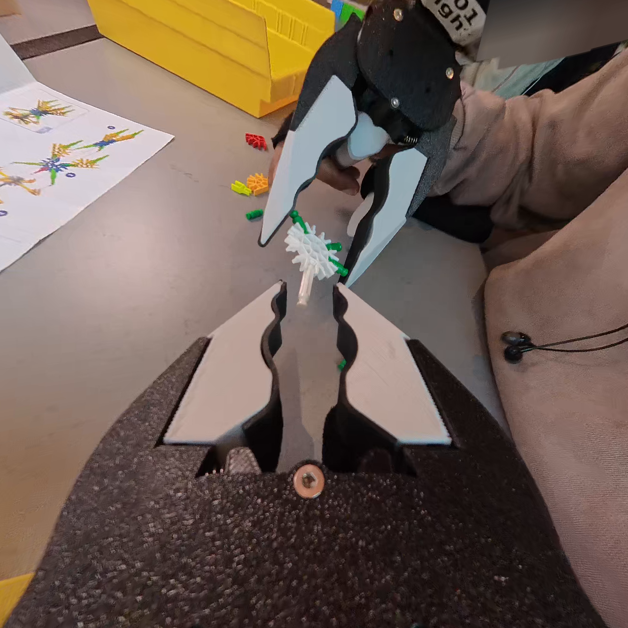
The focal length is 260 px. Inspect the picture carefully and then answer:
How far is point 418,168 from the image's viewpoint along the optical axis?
174mm

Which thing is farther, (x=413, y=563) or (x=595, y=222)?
(x=595, y=222)

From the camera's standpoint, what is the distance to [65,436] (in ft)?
0.437

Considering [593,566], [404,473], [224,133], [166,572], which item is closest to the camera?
[166,572]

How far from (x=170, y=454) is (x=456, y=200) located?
1.299ft

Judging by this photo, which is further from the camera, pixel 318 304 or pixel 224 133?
pixel 224 133

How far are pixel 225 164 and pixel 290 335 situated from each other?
223 mm

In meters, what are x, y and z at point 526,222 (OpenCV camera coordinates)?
(0.282, -0.121, 0.350)

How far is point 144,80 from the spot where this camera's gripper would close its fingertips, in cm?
41.5

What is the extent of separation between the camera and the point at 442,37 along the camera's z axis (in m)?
0.158

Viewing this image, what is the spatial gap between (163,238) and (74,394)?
12.9 cm

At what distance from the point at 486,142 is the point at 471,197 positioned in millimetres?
62

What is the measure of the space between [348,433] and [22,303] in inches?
8.30

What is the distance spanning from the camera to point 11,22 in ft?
1.097

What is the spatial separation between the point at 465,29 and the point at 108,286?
0.268 m

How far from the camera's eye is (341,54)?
14.8 centimetres

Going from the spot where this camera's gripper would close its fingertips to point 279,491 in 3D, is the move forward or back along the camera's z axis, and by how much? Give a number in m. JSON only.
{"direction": "back", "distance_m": 0.102}

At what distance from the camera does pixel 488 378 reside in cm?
22.9

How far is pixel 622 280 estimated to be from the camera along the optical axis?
0.176m

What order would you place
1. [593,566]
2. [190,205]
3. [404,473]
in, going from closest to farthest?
[404,473] → [593,566] → [190,205]

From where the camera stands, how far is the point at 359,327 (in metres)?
0.101

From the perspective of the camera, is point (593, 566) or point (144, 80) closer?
point (593, 566)

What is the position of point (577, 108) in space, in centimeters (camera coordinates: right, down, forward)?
(26.8, -20.9, 26.8)

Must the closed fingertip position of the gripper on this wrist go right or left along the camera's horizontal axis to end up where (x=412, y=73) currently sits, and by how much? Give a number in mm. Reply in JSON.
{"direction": "right", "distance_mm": 59}

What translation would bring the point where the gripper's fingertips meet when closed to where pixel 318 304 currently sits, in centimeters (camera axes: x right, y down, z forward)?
(0.4, 0.7, 7.1)

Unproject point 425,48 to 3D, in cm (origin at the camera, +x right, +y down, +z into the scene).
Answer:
(6.6, -15.8, 15.7)

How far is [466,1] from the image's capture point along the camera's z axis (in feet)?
0.434
